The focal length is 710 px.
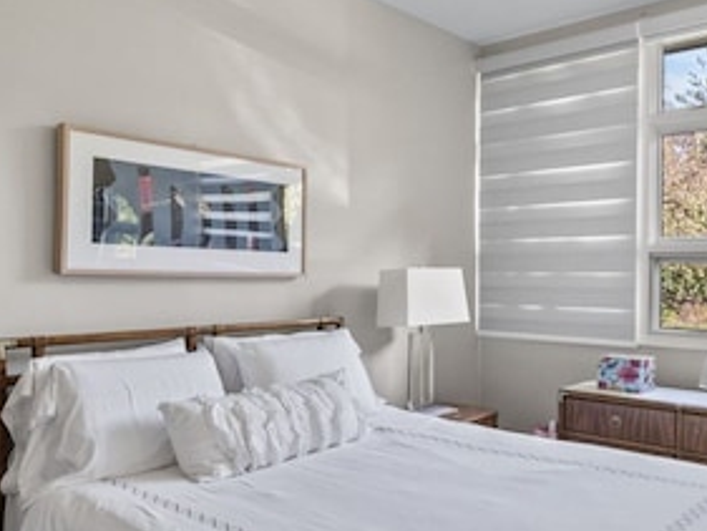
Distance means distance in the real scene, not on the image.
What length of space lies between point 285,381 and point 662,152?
7.64 ft

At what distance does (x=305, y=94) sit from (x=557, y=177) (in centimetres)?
150

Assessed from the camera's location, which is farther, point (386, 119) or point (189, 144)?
point (386, 119)

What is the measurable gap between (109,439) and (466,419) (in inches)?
70.8

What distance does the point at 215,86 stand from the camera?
118 inches

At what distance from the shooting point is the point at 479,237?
4.28 m

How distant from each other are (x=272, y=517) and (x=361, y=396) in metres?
1.07

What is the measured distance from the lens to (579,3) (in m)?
3.57

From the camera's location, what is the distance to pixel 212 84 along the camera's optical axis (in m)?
2.99

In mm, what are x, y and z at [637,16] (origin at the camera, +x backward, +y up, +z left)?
(-3538, 1289, -1485)

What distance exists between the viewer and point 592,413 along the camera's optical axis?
10.5 ft

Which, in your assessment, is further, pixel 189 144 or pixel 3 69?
pixel 189 144

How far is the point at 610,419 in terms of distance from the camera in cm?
314

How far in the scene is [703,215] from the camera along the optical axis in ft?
11.2

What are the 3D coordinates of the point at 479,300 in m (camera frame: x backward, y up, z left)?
(-4.25, -0.22, -0.79)

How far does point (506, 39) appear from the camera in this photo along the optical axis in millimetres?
4137

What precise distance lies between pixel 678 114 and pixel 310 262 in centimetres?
201

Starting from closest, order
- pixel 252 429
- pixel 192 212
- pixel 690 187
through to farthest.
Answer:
pixel 252 429
pixel 192 212
pixel 690 187

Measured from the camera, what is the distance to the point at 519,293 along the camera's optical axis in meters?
4.05

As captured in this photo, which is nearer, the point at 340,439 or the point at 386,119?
the point at 340,439

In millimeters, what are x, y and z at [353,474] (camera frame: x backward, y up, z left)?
(-2150, -639, -10)

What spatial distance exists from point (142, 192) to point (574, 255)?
2.27 m

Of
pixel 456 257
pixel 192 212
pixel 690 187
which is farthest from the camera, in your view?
pixel 456 257
